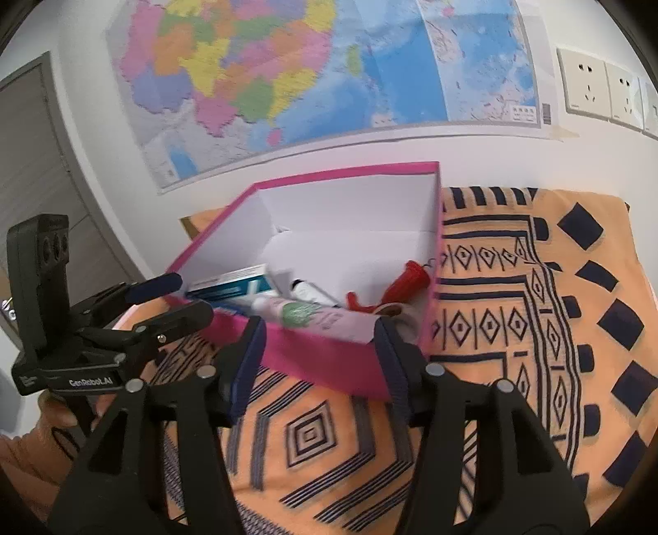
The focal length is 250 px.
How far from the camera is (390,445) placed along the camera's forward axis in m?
0.15

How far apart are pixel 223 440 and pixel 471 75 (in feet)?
1.59

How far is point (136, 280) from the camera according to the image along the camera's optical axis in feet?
3.96

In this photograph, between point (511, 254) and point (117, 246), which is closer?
point (511, 254)

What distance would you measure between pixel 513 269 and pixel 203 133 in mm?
582

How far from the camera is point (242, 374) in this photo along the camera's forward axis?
74 mm

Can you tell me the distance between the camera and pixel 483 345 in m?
0.19

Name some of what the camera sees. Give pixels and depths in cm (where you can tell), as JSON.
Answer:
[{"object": "box", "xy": [350, 171], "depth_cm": 31.7}, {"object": "cloth", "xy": [514, 288], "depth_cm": 21.8}, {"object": "grey door", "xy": [33, 165]}]

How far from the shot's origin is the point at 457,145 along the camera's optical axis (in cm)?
27.1

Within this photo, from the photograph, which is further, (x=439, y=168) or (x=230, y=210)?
(x=230, y=210)

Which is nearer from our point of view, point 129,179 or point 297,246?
point 297,246

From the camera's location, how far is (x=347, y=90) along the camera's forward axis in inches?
11.35

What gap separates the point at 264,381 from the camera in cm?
23.9

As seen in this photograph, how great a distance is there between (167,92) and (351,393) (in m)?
0.65

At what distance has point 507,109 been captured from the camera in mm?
204

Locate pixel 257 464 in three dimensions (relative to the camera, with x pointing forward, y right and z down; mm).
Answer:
(164, -55, 183)

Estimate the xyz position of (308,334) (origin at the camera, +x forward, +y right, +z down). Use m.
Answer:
(0.142, -0.006, 0.044)

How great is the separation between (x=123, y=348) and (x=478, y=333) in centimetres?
27.7
